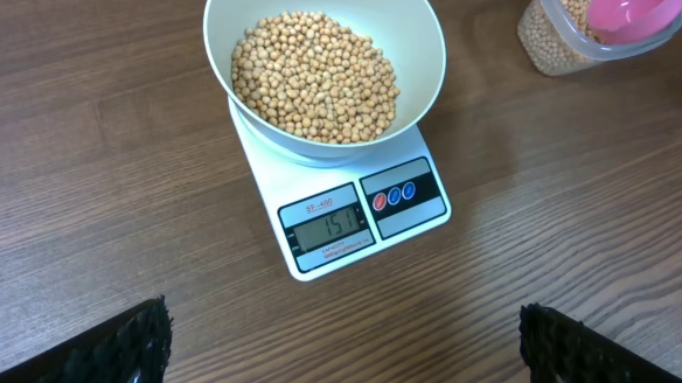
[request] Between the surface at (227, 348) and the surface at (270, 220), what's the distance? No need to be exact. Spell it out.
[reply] Ten centimetres.
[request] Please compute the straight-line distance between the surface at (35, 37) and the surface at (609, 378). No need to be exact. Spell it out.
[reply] Forty-three centimetres.
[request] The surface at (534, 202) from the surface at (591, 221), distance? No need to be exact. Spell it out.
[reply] Seven centimetres.
